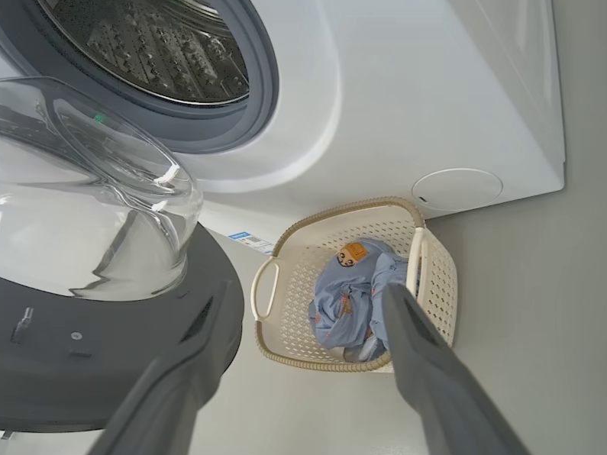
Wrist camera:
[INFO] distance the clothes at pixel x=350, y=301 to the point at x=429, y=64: 32.4 centimetres.
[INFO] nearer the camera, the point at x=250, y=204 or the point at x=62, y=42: The point at x=62, y=42.
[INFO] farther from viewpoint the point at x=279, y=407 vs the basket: The point at x=279, y=407.
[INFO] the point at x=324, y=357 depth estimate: 58.7 centimetres.
